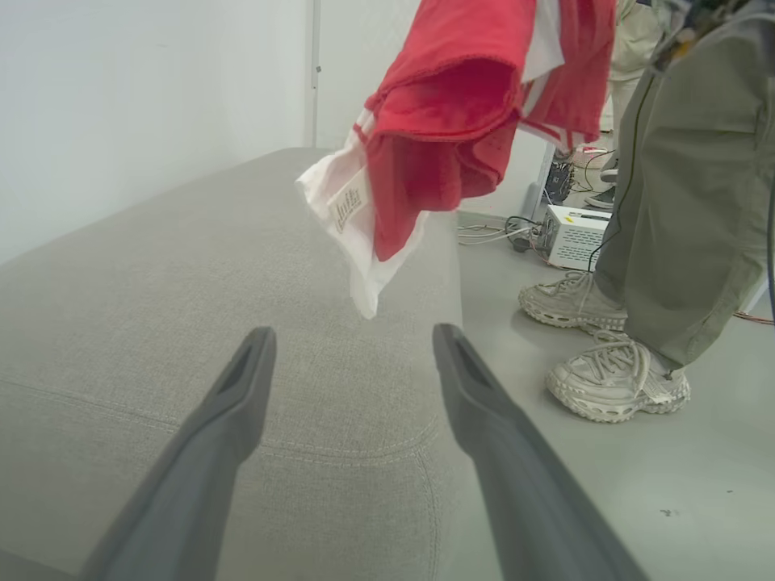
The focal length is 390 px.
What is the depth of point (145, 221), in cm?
51.2
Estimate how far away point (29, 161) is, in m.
0.57
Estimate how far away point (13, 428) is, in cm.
29.0
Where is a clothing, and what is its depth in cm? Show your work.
Location: (681, 261)
Edge pixels: (616, 187), (766, 214)
Apparent span = √((766 - 616)² + (214 - 187)²) = 152 px
Physical span ≈ 24.9 cm
Distance from the camera = focal length × physical span / apparent span = 390 × 24.9 / 152 = 63.9 cm
